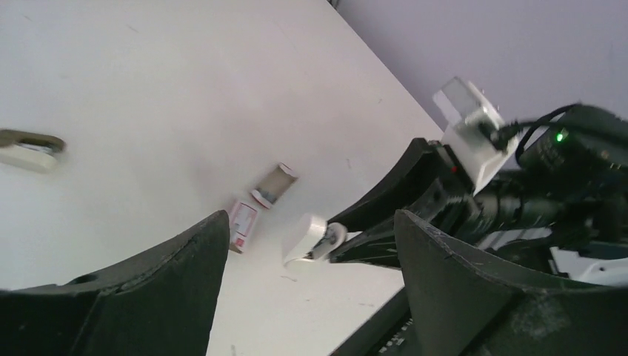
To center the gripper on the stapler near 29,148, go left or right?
Left, no doubt.

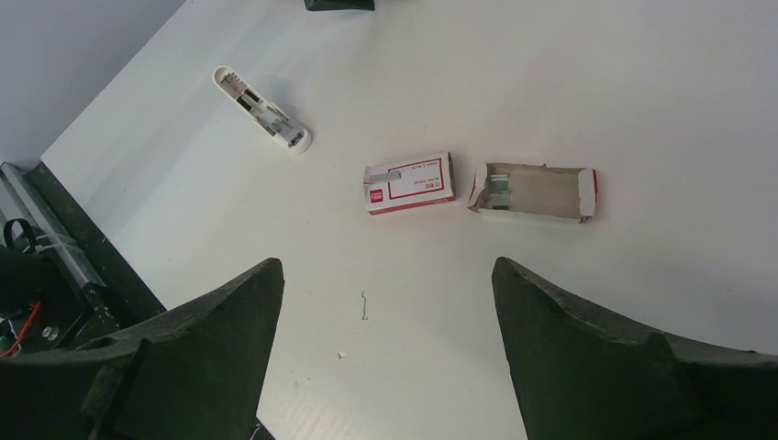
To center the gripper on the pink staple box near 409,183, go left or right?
Right, no doubt.

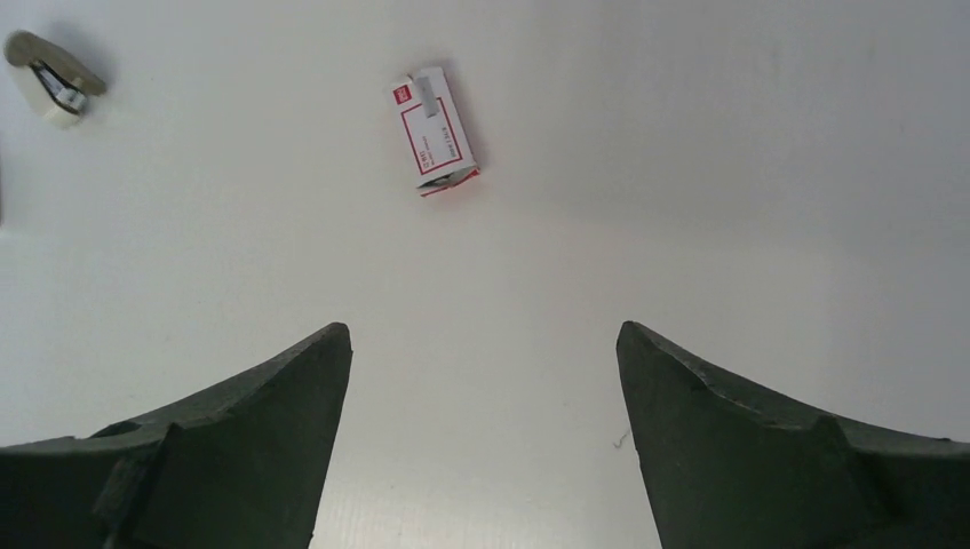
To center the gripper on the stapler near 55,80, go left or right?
Left, no doubt.

